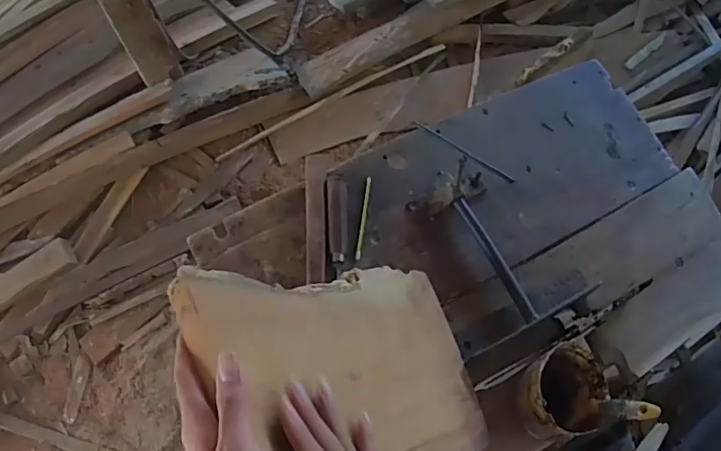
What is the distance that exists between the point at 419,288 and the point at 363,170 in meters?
0.233

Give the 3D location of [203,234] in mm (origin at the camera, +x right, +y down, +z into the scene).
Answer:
(-245, 12, 834)

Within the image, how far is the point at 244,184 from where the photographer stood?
177.7 centimetres

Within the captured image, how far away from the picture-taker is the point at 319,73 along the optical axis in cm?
189.9

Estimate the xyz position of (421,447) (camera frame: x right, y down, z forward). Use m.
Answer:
(0.071, 0.221, 0.528)

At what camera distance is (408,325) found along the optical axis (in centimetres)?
65.5

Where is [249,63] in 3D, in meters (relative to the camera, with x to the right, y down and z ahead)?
(-0.360, -0.588, 1.875)

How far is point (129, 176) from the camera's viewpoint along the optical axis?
1756 mm

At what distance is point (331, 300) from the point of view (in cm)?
53.3

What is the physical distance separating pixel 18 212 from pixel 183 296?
5.536 ft

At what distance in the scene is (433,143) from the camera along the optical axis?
3.035 ft

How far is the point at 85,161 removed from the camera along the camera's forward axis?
168.5 cm

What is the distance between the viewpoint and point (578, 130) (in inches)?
37.63

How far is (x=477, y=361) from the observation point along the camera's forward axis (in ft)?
2.453
